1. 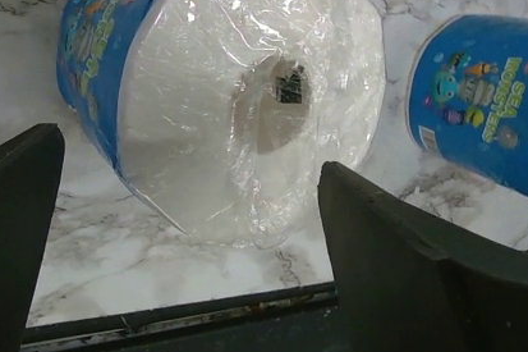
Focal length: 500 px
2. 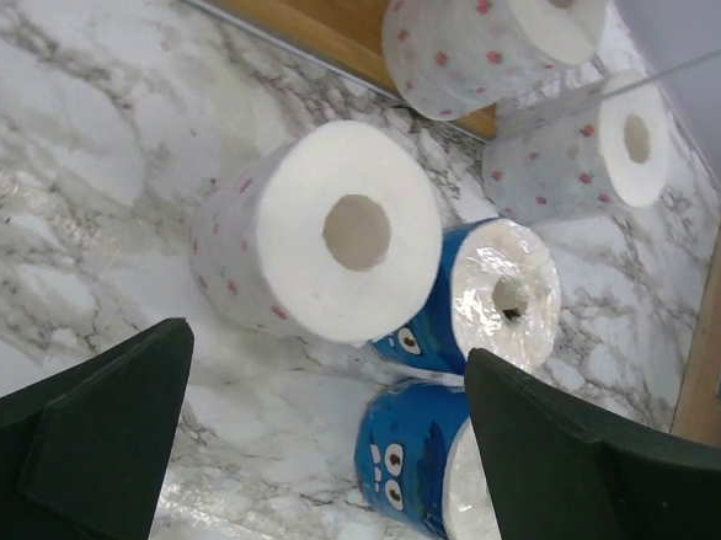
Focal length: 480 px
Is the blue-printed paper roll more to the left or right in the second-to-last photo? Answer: right
